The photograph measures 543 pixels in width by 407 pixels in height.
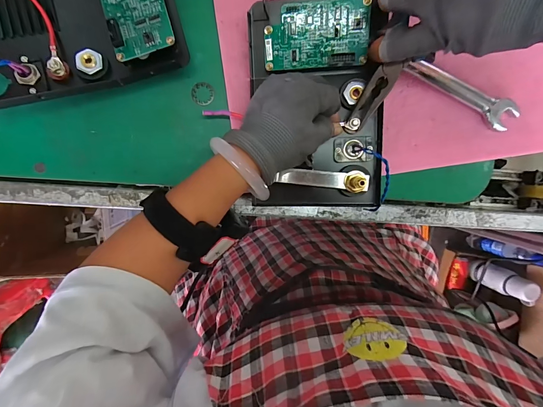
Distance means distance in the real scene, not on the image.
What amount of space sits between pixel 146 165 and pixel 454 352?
0.302 m

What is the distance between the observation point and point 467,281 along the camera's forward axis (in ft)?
3.504

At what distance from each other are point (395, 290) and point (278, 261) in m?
0.127

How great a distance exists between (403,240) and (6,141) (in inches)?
19.66

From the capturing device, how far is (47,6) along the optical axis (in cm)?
25.7

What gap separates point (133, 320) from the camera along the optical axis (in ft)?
0.675

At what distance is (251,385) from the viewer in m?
0.188

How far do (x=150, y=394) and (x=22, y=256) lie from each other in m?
0.724

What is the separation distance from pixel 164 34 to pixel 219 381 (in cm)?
28.5

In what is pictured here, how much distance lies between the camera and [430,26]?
0.736 ft

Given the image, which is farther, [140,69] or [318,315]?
[140,69]

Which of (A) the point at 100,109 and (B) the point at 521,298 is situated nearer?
(A) the point at 100,109

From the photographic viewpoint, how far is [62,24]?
10.31 inches

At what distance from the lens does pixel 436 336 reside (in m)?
0.194

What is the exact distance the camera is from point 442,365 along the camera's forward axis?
0.563ft

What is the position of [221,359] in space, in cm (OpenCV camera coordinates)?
(-3.8, 11.6, 21.9)

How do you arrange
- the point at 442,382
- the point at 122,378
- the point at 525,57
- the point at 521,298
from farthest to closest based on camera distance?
1. the point at 521,298
2. the point at 525,57
3. the point at 122,378
4. the point at 442,382

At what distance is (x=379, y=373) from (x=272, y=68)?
0.260 m

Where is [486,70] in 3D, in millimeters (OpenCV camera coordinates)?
(231, -144, 336)

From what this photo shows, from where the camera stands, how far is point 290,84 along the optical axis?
23.9 cm

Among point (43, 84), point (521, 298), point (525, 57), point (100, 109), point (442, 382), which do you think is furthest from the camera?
point (521, 298)

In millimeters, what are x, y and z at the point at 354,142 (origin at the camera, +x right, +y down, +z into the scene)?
(79, -60, 293)

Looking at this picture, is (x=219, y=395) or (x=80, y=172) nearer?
(x=219, y=395)
